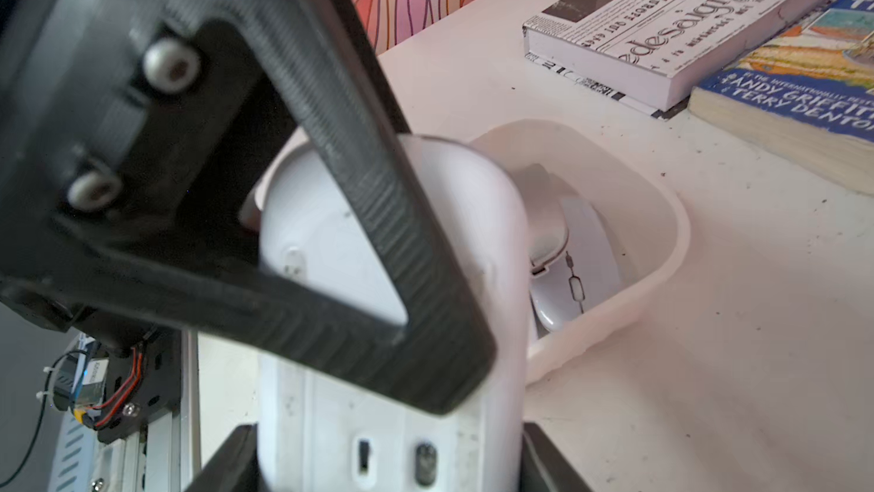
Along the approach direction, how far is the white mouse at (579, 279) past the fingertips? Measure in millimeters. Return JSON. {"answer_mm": 155}
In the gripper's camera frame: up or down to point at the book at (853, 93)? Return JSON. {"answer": "up"}
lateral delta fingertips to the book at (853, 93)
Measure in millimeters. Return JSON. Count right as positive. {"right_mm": 313}
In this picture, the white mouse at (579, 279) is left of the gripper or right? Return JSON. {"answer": "right"}
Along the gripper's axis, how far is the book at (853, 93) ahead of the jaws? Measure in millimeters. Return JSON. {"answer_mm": 218}
